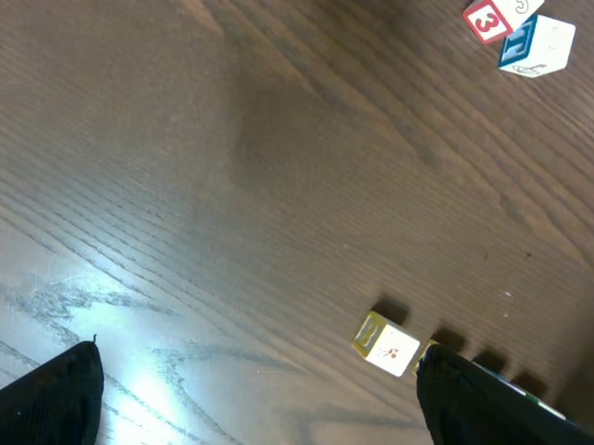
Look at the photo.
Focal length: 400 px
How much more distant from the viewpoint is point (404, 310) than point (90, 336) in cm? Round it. 5
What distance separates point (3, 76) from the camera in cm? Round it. 23
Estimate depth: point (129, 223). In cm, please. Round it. 26
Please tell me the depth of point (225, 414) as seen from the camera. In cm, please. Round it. 29
